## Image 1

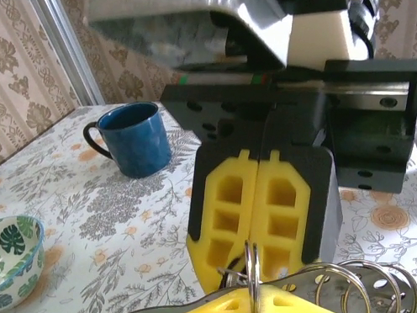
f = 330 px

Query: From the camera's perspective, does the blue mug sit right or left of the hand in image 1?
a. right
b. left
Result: b
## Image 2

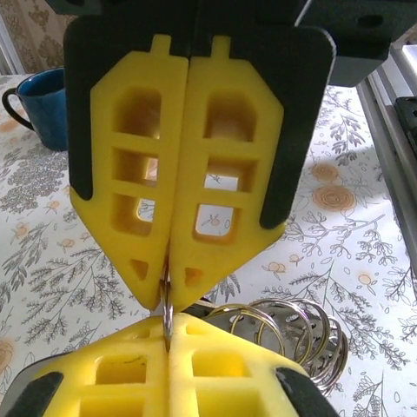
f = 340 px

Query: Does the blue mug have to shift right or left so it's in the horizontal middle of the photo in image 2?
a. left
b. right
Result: b
